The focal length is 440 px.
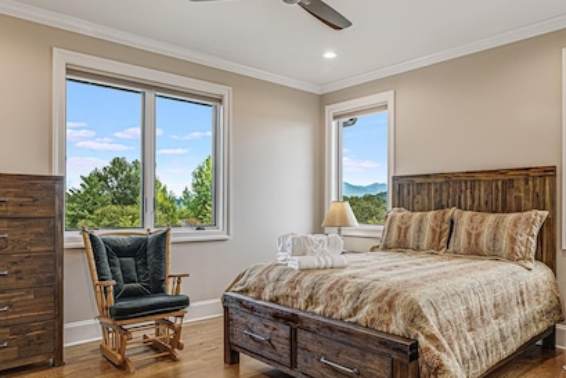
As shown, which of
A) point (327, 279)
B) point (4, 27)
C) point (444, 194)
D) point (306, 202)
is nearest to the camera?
point (327, 279)

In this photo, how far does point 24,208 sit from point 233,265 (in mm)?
2155

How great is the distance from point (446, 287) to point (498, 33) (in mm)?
2633

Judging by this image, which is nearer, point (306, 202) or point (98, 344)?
point (98, 344)

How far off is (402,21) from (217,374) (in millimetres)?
3096

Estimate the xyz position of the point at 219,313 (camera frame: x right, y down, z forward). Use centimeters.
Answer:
(-66, 131, 458)

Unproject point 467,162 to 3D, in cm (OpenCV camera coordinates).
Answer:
(175, -24, 415)

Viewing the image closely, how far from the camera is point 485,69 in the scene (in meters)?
4.06

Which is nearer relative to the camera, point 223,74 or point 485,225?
point 485,225

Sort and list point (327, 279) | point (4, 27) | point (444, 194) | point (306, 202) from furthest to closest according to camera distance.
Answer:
point (306, 202)
point (444, 194)
point (4, 27)
point (327, 279)

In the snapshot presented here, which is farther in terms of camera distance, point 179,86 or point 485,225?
point 179,86

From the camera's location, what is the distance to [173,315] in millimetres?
3290

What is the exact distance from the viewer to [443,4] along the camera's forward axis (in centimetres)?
339

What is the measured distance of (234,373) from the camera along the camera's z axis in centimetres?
300

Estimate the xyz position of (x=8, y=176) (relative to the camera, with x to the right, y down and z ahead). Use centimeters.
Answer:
(-183, -8, 304)

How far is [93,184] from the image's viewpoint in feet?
12.9

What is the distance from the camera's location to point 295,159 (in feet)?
17.6

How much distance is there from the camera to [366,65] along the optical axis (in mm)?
4843

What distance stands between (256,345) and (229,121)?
2.58 meters

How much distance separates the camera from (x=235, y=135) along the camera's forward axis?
481 cm

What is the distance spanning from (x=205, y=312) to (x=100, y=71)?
2.45 meters

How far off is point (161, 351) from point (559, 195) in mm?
3415

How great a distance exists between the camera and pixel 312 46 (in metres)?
4.27
